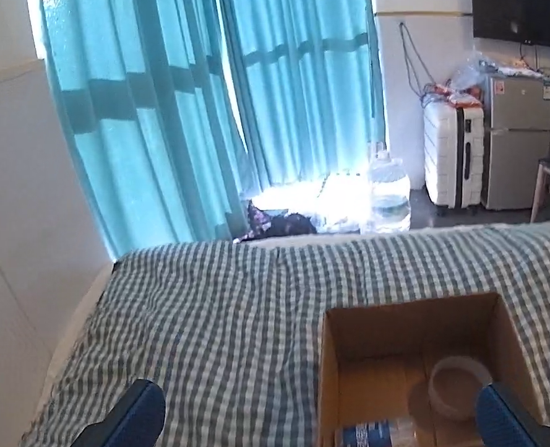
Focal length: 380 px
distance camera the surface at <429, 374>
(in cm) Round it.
43 centimeters.
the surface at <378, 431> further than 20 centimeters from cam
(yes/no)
Yes.
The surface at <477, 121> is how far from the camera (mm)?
1744 millimeters.
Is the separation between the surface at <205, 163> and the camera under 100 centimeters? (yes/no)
No.
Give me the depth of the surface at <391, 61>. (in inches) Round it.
82 inches.
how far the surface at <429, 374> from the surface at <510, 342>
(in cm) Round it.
12 centimeters.
